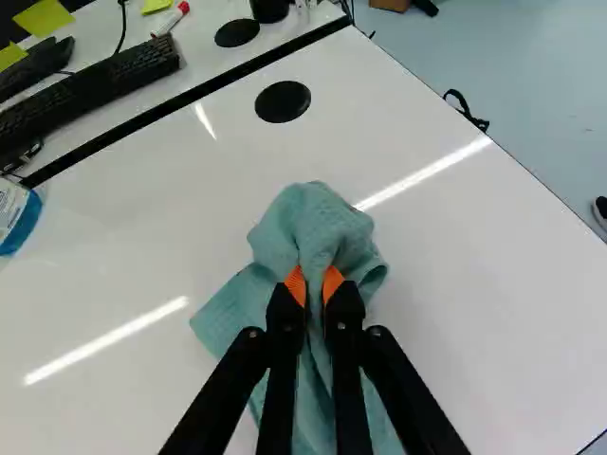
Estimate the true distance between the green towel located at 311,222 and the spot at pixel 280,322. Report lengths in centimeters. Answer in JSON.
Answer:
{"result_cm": 6.6}
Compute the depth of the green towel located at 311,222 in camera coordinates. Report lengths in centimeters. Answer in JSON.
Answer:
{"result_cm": 15.3}
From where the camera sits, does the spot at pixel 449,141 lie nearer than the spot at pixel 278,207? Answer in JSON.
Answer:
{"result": false}
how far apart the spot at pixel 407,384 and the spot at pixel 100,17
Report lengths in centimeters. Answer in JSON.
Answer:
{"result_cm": 96.8}
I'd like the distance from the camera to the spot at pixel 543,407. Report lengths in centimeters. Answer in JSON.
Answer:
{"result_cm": 18.0}
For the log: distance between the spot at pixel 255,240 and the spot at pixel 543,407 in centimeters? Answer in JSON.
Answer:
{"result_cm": 27.8}
